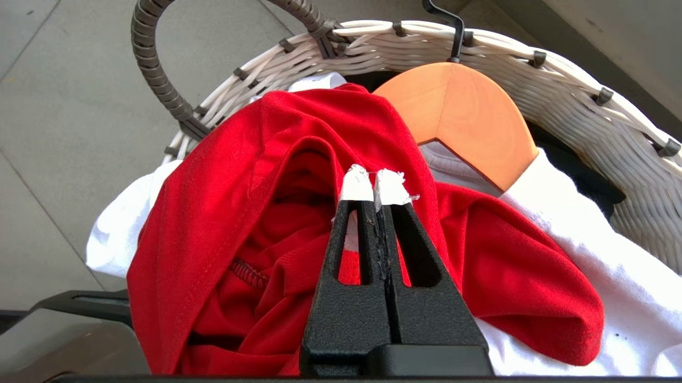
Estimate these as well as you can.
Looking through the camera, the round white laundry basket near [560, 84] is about 8 in away.
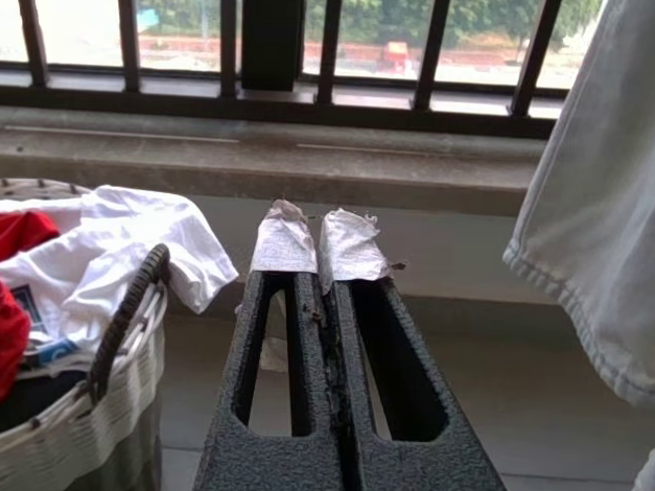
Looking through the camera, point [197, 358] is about 40 in away.
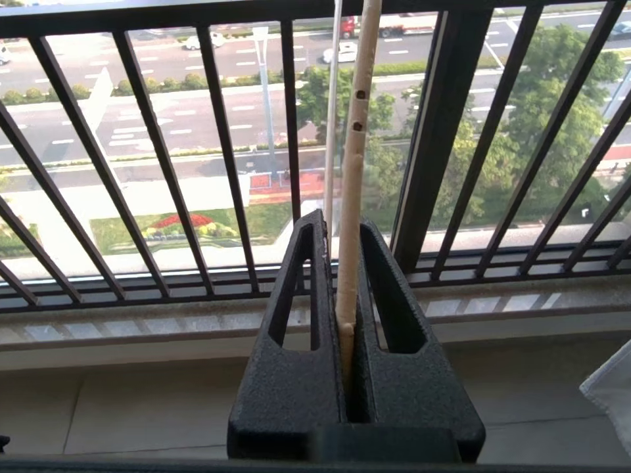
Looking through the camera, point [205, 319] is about 49 in away.
